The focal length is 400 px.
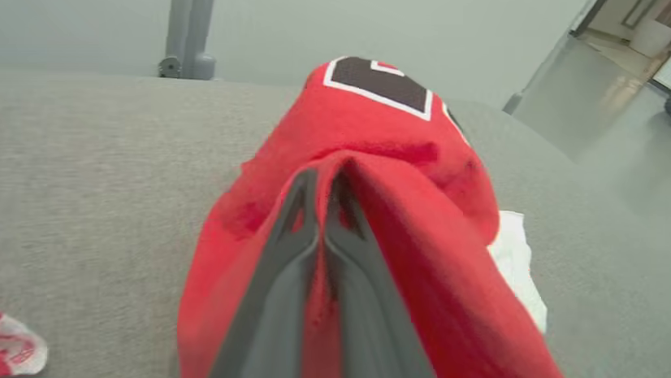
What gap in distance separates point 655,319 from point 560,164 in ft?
0.832

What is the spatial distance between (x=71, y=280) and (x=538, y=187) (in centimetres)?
48.9

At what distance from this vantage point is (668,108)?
2634 millimetres

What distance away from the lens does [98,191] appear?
0.784ft

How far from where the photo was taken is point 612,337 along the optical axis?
34.8cm

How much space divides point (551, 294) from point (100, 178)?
35.9 cm

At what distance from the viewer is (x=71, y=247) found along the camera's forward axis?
8.21 inches

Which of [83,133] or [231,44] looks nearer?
[83,133]

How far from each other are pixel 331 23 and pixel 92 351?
27.55 inches

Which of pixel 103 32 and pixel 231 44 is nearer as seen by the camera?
pixel 103 32

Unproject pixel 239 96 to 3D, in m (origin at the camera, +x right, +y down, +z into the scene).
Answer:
(-0.092, -0.088, 0.371)

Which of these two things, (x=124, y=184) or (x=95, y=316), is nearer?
(x=95, y=316)

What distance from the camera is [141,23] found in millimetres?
600

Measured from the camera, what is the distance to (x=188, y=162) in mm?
285

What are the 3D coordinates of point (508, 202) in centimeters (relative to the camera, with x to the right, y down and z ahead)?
(18.2, 1.4, 43.5)

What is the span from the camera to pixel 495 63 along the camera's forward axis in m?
1.005

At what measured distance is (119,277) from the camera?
209mm

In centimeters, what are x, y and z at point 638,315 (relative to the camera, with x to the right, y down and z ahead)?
(28.0, 11.7, 38.8)

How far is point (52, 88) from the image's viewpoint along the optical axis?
0.285 meters

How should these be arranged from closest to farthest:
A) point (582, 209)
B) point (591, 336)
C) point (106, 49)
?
point (591, 336)
point (582, 209)
point (106, 49)

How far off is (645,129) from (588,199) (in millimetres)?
2336

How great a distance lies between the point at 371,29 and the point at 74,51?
1.773ft

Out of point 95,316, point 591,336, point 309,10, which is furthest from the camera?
point 309,10
